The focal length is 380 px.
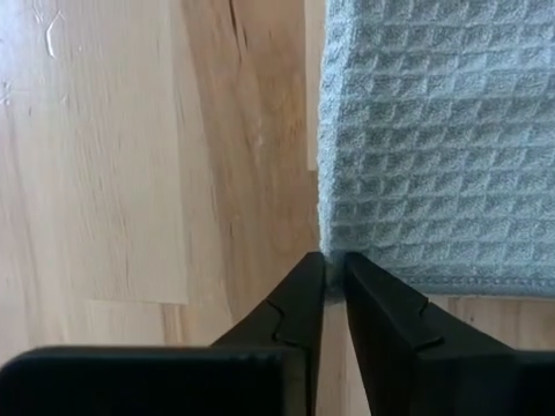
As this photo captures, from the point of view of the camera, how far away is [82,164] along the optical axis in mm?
141

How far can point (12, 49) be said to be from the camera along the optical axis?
141mm

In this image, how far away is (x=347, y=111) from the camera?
0.289 ft

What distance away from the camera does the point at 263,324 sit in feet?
0.214

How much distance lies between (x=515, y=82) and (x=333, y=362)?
0.326ft

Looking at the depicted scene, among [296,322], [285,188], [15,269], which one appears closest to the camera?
[296,322]

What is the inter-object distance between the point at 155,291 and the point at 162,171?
44 mm

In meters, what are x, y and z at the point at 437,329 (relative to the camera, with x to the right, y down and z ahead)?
(0.027, 0.021, 0.061)

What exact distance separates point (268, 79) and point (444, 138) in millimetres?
59

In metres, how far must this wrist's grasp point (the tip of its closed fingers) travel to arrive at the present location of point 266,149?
0.047

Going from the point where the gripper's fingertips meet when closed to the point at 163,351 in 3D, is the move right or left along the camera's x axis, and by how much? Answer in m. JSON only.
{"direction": "left", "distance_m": 0.028}

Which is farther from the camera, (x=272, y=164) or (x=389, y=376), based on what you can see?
(x=272, y=164)

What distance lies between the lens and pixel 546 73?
0.269 feet

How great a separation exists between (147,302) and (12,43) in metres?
0.106

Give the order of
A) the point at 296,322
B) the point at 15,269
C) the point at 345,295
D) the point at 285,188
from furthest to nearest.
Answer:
the point at 15,269
the point at 285,188
the point at 345,295
the point at 296,322

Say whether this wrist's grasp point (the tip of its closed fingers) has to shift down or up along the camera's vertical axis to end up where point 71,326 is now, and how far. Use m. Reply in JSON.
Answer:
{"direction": "down", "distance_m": 0.026}

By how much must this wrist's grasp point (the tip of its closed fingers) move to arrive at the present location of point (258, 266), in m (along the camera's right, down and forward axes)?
(-0.023, 0.000, 0.021)

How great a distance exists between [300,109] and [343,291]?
59 millimetres

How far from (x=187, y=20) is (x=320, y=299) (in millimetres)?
100

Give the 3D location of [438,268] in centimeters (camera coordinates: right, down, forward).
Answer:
(4.3, 1.6, 9.6)

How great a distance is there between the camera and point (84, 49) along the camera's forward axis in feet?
0.441

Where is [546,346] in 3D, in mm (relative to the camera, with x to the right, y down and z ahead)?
(82, 42, 108)

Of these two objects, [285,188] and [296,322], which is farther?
[285,188]

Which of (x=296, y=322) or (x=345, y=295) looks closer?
(x=296, y=322)

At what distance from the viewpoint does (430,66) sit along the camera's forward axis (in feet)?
0.281

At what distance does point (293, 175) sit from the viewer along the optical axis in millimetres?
123

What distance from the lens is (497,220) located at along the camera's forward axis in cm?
9.2
